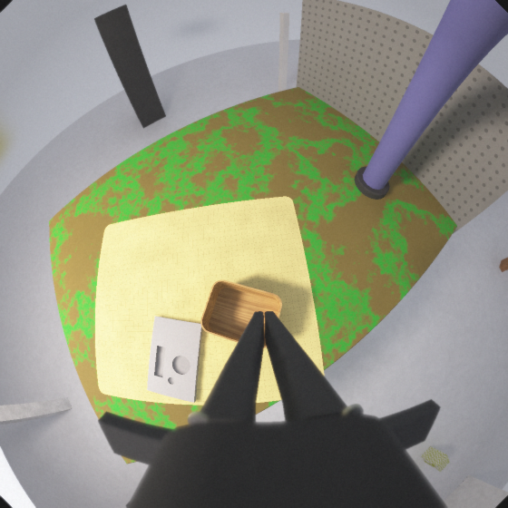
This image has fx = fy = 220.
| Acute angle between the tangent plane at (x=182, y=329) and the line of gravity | 90° |
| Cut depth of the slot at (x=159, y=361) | 0.008 metres |
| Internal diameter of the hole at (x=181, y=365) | 0.035 metres |
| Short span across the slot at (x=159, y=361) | 0.018 metres |
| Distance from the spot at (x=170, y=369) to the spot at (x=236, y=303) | 0.171 metres |
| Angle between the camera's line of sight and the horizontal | 69° |
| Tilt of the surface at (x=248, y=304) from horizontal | 0° |
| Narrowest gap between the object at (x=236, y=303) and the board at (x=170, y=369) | 0.009 metres |
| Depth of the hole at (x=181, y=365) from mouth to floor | 0.006 metres |
